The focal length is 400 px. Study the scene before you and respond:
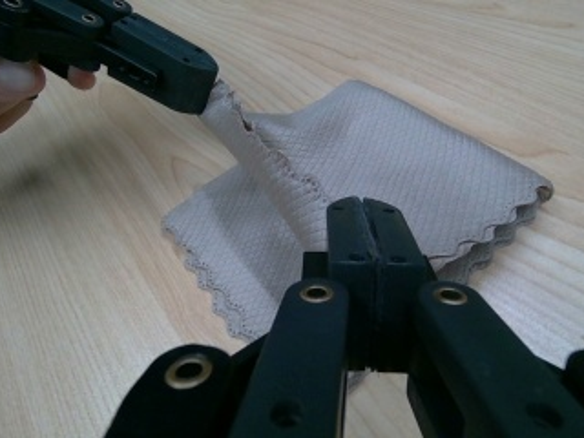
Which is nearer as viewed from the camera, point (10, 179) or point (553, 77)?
point (553, 77)

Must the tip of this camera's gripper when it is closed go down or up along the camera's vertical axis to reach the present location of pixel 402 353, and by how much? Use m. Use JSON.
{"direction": "down", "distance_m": 0.021}

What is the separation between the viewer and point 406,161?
17.4cm

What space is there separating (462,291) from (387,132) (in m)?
0.131

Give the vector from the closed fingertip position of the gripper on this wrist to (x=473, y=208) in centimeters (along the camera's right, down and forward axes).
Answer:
(4.7, -1.0, 2.9)

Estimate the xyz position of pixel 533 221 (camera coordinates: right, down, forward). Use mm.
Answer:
(97, 1, 151)

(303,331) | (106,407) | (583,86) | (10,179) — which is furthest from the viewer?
(10,179)

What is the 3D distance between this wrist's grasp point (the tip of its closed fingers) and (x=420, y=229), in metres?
0.042

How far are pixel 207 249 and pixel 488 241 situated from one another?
4.71 inches

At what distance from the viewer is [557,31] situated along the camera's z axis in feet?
0.716

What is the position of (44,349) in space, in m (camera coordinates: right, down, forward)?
(-0.104, 0.055, 0.178)

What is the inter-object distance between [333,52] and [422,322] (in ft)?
0.770

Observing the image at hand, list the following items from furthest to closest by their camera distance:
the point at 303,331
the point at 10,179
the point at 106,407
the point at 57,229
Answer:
1. the point at 10,179
2. the point at 57,229
3. the point at 106,407
4. the point at 303,331

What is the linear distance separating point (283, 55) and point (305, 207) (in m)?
0.177

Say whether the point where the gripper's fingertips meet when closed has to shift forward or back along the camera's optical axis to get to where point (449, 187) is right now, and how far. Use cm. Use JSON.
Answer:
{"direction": "forward", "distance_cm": 4.5}

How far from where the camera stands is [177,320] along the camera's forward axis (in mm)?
169

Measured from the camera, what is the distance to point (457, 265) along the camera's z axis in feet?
0.451

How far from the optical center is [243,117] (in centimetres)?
16.8

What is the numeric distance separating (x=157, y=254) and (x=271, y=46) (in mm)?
176

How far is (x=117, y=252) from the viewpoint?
20.1 cm

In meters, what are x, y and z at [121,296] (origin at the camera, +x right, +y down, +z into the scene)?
(-0.076, 0.035, 0.184)

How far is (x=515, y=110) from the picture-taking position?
19.0 cm

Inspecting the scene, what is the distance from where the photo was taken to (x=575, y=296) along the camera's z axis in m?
0.130

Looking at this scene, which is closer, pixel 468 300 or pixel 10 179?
pixel 468 300

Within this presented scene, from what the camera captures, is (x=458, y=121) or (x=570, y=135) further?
(x=458, y=121)

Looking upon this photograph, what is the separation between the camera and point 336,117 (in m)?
0.204

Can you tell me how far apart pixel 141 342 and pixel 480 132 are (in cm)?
18.1
